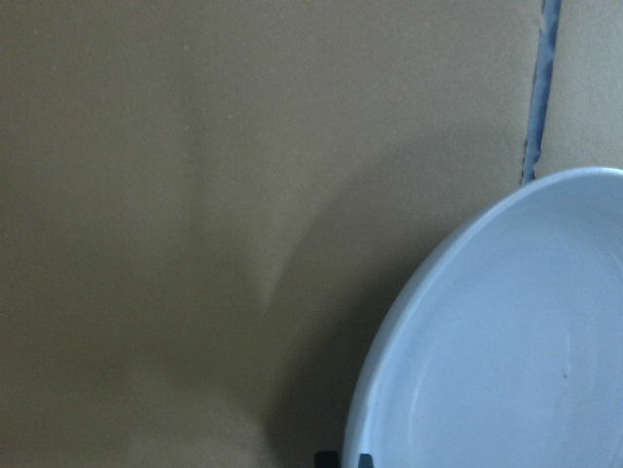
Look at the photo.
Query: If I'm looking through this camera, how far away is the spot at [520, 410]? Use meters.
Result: about 0.20 m
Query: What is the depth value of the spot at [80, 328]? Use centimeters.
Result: about 13 cm
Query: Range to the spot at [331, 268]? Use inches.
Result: about 6 in
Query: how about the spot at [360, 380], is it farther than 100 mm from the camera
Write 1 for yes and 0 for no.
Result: 1
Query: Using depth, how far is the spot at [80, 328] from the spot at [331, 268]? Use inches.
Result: about 3 in
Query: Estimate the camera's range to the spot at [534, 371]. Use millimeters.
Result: about 202 mm
